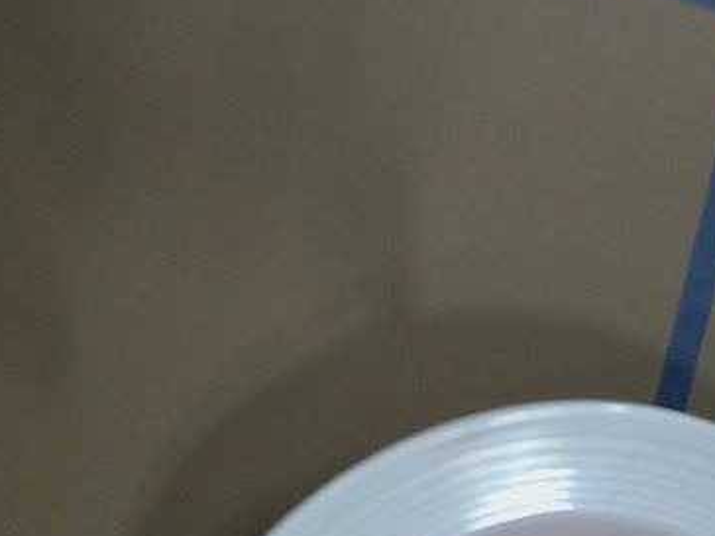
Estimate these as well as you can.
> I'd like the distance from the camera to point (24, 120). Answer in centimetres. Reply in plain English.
23.9 cm, roughly.
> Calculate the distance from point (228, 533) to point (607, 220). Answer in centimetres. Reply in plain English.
The distance is about 13.6 cm.
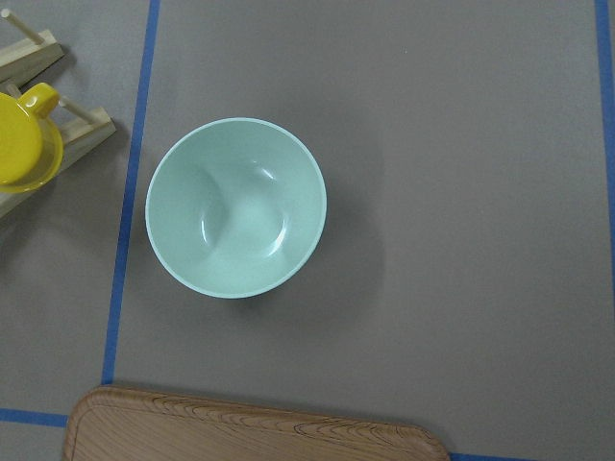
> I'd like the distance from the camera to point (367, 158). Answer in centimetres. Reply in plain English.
37.7 cm, roughly.
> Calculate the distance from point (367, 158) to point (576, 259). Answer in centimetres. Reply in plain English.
The distance is about 18.0 cm.
